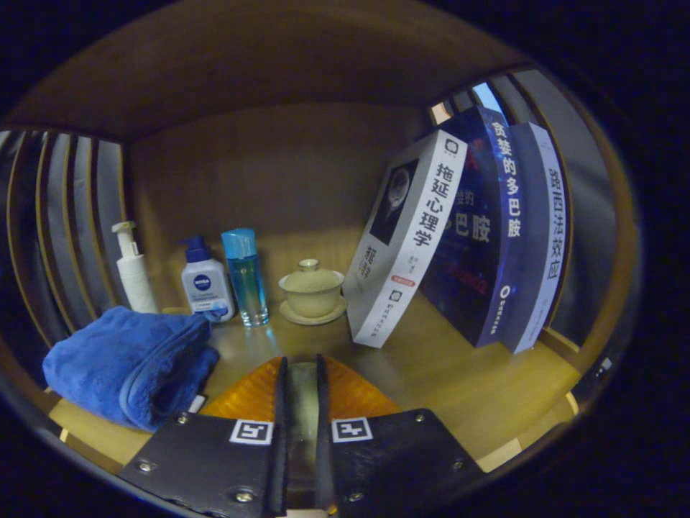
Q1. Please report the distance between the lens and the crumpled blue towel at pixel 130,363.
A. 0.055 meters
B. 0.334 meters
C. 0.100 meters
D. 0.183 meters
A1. C

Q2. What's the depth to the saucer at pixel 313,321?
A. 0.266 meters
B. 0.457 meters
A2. A

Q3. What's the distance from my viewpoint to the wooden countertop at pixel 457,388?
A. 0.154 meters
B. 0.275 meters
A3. A

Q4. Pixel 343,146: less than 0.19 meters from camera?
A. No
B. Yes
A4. A

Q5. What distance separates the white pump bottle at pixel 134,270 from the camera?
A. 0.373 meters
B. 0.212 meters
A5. B

